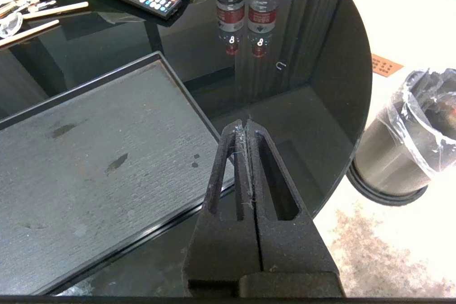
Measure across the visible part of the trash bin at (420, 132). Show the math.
Real span ≈ 17.4 cm
Endpoints: (393, 94), (445, 168)
Span in pixels = √((445 − 393)² + (168 − 94)²) = 90 px
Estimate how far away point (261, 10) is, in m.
0.531
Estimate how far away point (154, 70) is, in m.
0.453
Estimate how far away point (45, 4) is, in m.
0.546
